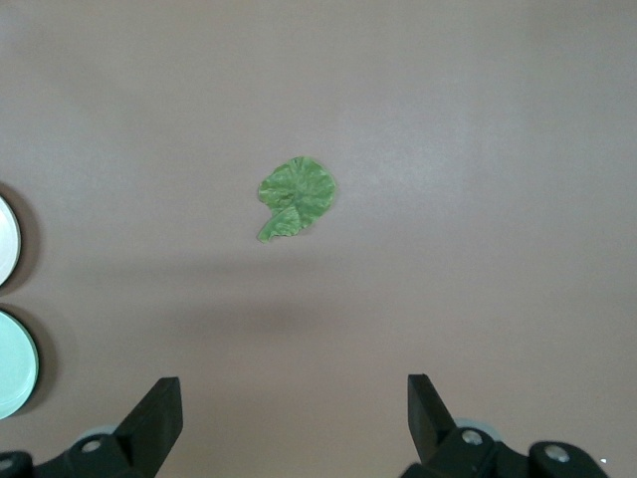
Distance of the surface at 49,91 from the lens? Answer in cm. Maybe 60.5 cm.
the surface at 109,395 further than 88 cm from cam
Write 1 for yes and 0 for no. 0
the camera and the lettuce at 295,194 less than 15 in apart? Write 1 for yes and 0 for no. 0
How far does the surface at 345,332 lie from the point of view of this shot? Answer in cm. Estimated at 61.9 cm.
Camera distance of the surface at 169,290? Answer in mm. The surface at 169,290 sits about 624 mm away.
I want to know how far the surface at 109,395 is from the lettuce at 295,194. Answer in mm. 460 mm or so.
